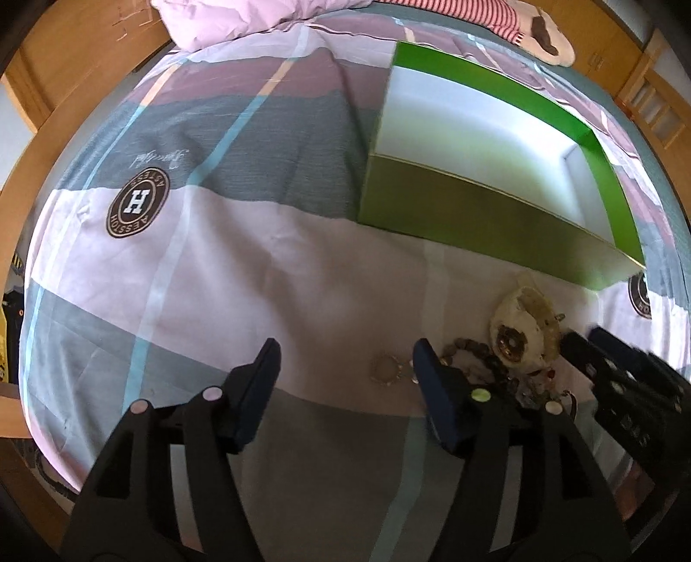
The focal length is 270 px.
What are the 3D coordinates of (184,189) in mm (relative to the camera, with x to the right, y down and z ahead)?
(-143, -76, 197)

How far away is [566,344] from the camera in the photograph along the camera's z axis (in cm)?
12.6

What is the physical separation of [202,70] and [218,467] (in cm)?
48.5

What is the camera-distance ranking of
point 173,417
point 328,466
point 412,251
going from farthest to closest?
point 412,251 > point 328,466 > point 173,417

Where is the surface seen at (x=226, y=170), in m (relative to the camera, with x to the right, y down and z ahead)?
(-0.106, -0.092, 0.207)

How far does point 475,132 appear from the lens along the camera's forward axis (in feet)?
0.816

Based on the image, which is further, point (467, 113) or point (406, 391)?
point (467, 113)

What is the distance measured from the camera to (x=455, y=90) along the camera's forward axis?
235 mm

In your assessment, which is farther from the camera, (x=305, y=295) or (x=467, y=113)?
(x=467, y=113)

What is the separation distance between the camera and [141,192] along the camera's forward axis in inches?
7.79

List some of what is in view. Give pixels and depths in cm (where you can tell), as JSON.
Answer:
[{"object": "bedsheet", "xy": [258, 268], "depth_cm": 17.7}, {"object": "cream watch", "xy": [521, 329], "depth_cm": 14.2}, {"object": "small bead ring", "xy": [384, 370]}]

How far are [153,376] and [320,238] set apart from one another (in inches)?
6.44

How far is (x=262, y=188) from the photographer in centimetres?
20.2

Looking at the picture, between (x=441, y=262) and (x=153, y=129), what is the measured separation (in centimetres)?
36.0

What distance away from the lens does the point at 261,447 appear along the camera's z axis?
0.449ft

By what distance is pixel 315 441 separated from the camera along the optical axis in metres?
0.141

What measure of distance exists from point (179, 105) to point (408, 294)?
364mm

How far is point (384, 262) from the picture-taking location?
185 millimetres
